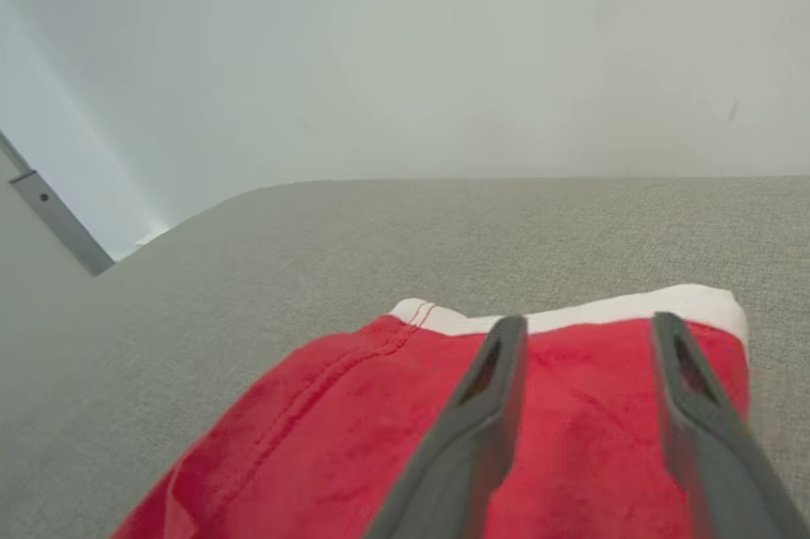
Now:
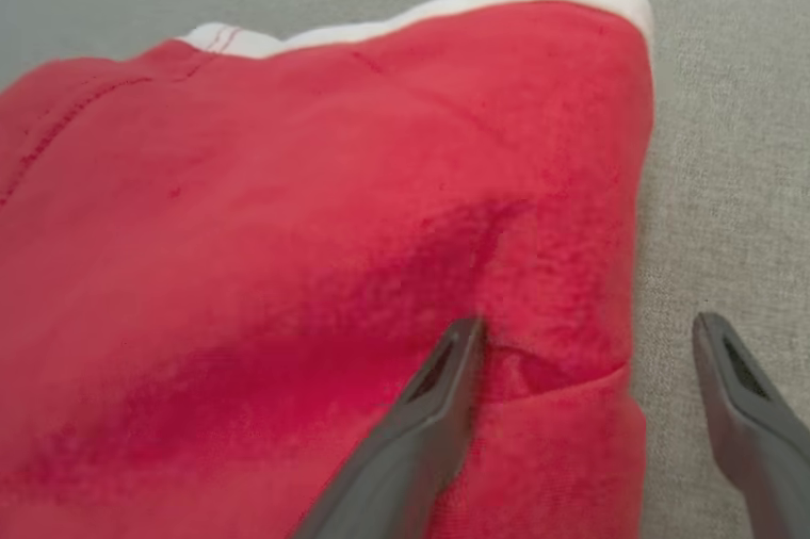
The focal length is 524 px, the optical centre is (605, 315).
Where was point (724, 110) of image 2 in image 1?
[806, 348]
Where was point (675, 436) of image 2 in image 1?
out of view
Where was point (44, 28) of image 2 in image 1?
[261, 260]
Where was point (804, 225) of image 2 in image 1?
out of view
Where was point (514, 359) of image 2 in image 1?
out of view
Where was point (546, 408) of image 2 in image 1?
out of view
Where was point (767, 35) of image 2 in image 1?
out of view
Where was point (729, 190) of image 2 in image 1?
out of view
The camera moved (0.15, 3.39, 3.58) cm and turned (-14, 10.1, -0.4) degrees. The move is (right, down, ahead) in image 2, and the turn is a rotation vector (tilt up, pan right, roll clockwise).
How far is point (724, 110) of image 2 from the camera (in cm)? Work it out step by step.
Same point in image 1: (806, 348)
Lens distortion: small
With the camera's turn undone = (806, 348) rotated by (14, -10.1, 0.4) degrees = (708, 221)
Disparity in y = 221 - 110 = 111 px
Pixels from centre = 221 - 315 = -94 px
Depth = (focal length · move down - pixels from centre · move ahead) / disparity = (524 · 3.39 - (-94) · 3.58) / 111 = (1776.36 - (-336.52)) / 111 = 2112.88 / 111 = 19.0 cm
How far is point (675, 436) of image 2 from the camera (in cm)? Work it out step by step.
Same point in image 1: out of view, so can't triangulate
Estimated depth ≈ 12.1 cm
